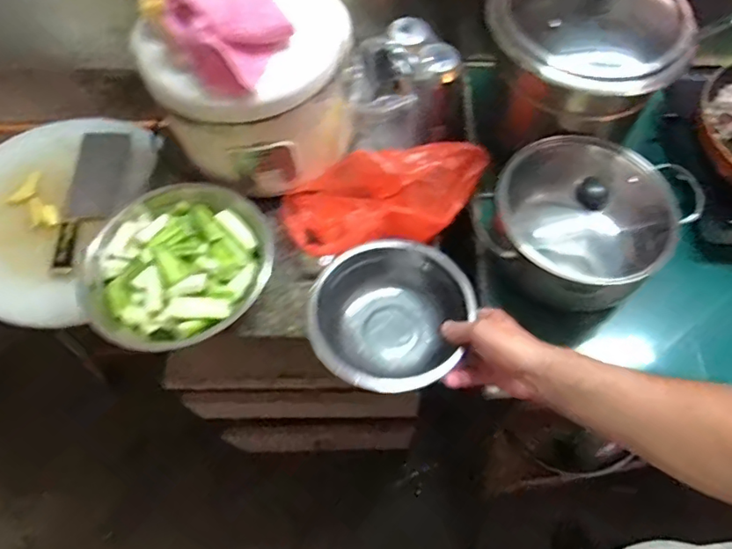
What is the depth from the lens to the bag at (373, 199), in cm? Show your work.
Edge pixels: (280, 210), (479, 181)
Real span across the line of sight ≈ 28.6 cm
Span in the image = sqrt((479 - 280)^2 + (210 - 181)^2) = 201 px
Focal length ≈ 540 px
Depth = focal length * real span / span in the image = 540 * 28.6 / 201 = 76.8 cm
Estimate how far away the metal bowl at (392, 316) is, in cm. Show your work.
Edge pixels: (306, 313), (477, 313)
Real span across the line of sight ≈ 20.2 cm
Span in the image = 477 - 306 = 171 px
Depth = focal length * real span / span in the image = 540 * 20.2 / 171 = 63.8 cm
